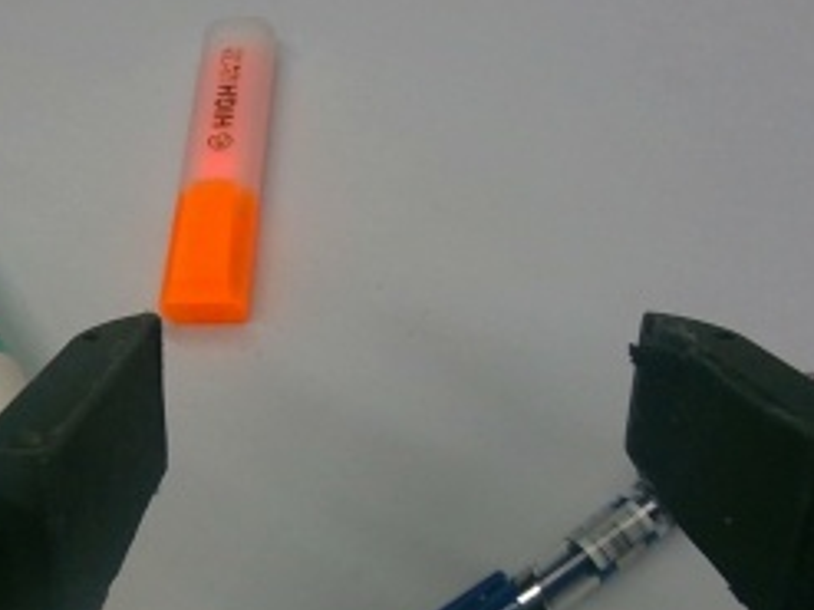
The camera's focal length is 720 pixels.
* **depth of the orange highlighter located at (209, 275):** 19 cm
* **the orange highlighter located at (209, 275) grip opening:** 2 cm
